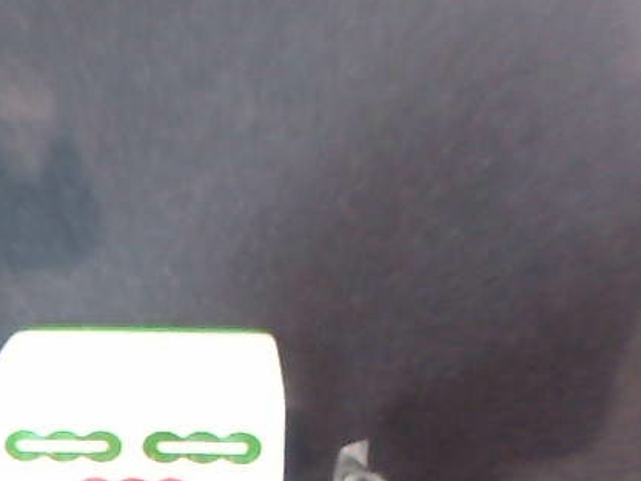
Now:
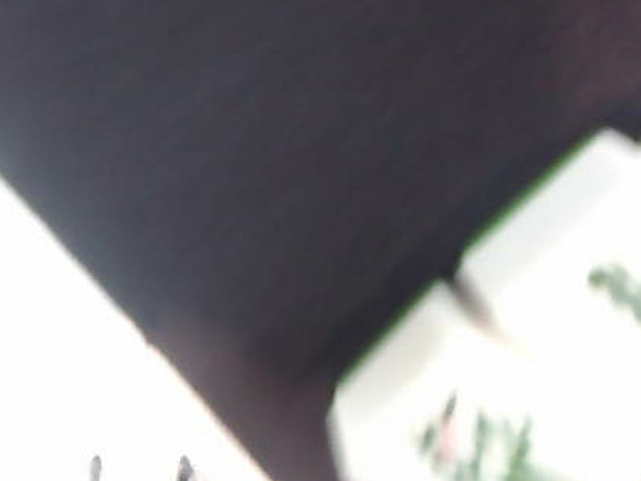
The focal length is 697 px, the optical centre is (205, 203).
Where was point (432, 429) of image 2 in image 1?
out of view
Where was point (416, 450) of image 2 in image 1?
out of view
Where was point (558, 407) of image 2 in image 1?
out of view
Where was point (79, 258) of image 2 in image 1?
out of view
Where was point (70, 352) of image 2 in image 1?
out of view
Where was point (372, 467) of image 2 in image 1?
out of view
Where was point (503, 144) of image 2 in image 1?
out of view
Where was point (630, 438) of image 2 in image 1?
out of view
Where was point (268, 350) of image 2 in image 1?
out of view
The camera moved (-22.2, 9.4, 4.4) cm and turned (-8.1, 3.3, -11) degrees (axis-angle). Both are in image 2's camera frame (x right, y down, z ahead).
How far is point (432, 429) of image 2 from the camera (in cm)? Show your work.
In image 1: out of view, so can't triangulate
Depth ≈ 11.7 cm
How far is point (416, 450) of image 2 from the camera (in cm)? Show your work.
In image 1: out of view, so can't triangulate
Depth ≈ 11.9 cm
